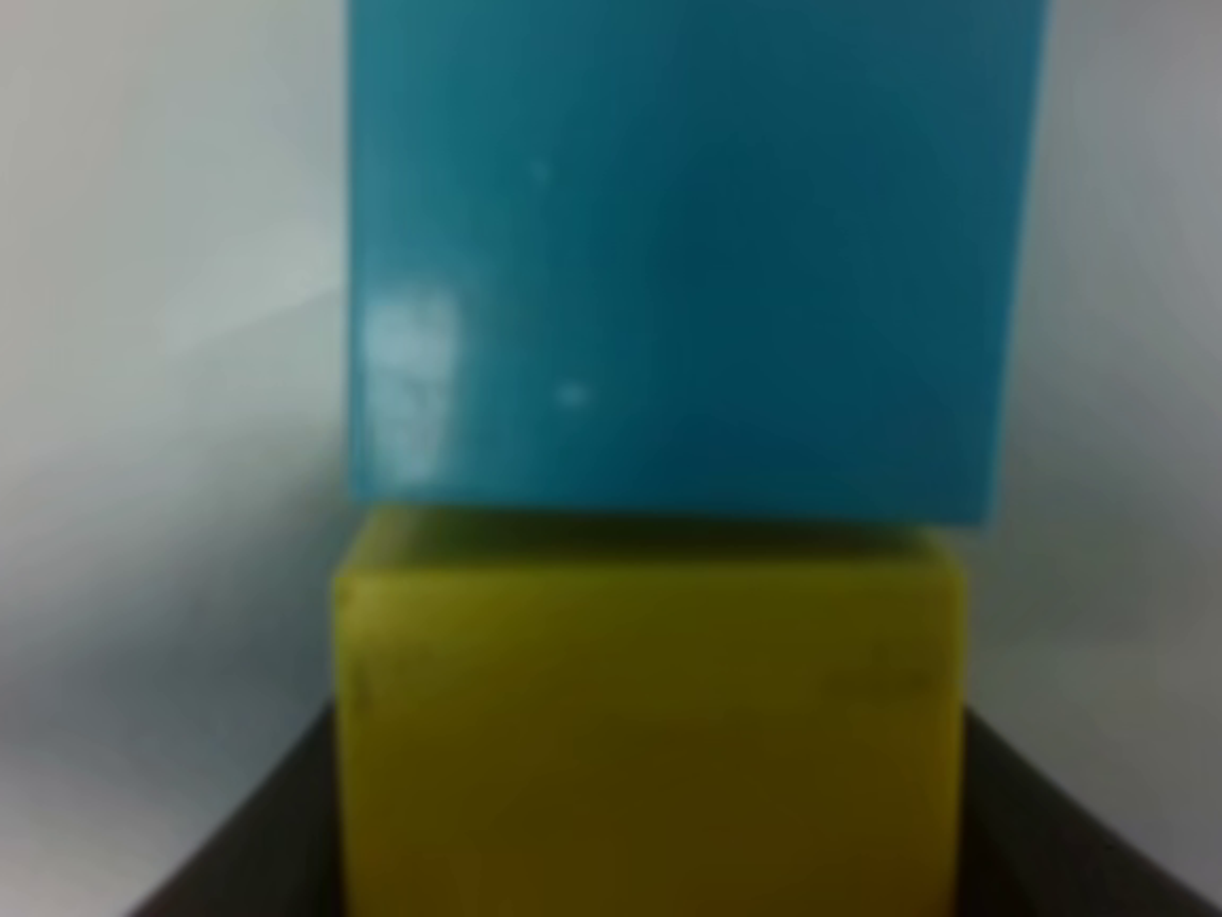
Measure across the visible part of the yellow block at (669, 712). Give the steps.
Real size: about 4.2 cm
Edge pixels: (336, 712), (962, 712)
Apparent size = 962 - 336 = 626 px
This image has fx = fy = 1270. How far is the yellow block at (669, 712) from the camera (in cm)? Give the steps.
Depth = focal length * real size / apparent size = 1270 * 4.2 / 626 = 8.5 cm
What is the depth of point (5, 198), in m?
0.117
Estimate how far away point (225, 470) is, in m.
0.121
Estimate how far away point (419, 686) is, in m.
0.084
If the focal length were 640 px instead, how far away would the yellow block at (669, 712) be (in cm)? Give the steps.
Depth = focal length * real size / apparent size = 640 * 4.2 / 626 = 4.3 cm
